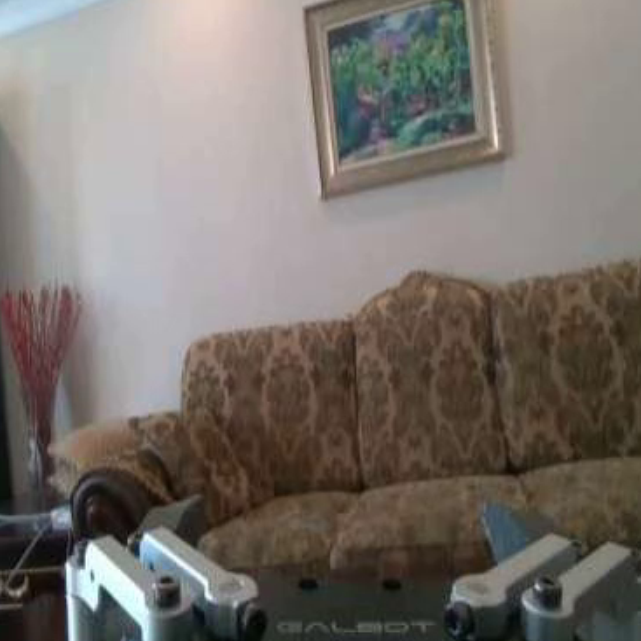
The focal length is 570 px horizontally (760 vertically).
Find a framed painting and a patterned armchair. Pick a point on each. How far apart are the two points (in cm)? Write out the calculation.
Framed painting: at (400, 51), depth ~ 245.5 cm
Patterned armchair: at (578, 397), depth ~ 195.3 cm
Gap across the image ~ 120.2 cm
Depth gap = 245.5 - 195.3 = 50.2 cm
Straight-line distance = sqrt(gap across the image**2 + depth gap**2) = sqrt(120.2**2 + 50.2**2) = 130.3 cm
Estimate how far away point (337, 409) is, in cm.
219.1
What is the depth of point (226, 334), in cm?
238.8
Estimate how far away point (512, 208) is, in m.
2.364
